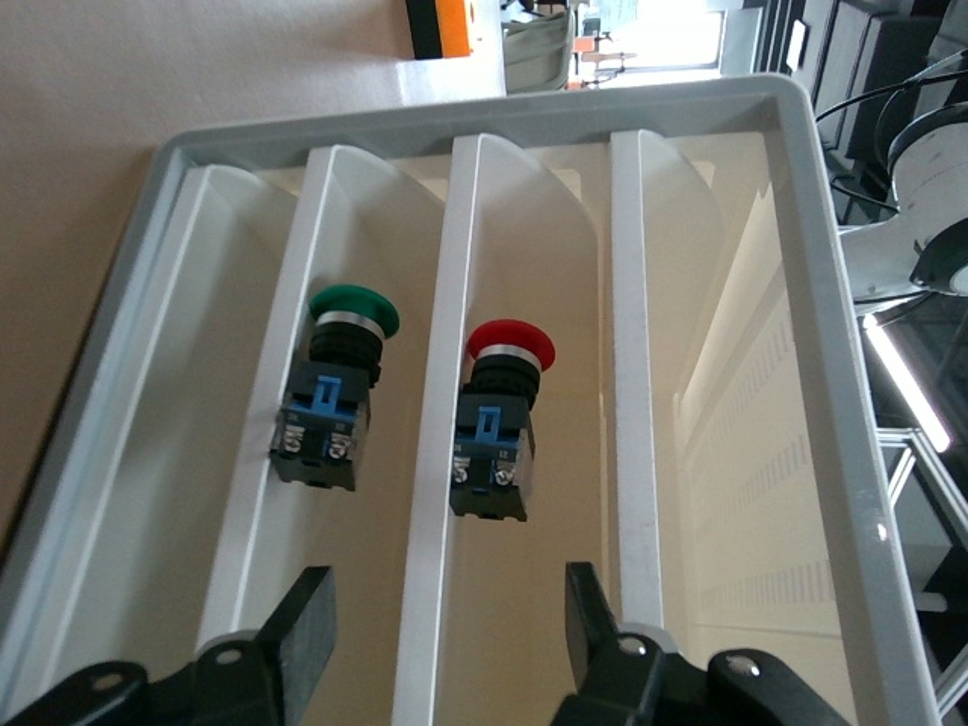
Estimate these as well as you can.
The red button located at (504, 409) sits 71 millimetres from the gripper's fingertips.
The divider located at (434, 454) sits 46 millimetres from the gripper's fingertips.
